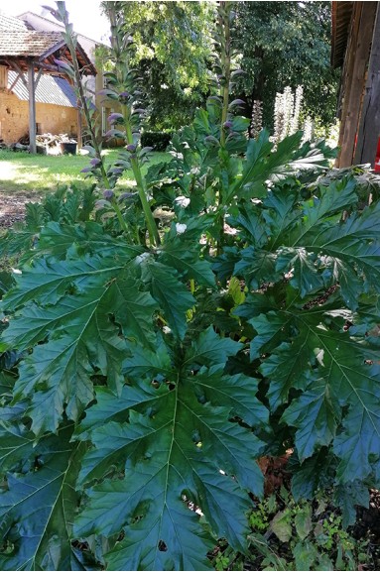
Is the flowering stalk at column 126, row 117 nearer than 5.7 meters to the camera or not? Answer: Yes
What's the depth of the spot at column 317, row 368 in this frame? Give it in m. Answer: 2.33 meters or so.
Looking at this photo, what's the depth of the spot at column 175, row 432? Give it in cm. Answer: Somewhere near 229 centimeters.
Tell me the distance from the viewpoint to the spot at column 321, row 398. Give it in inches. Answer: About 90 inches from the camera.
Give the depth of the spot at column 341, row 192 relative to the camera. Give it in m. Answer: That's 2.40 meters.
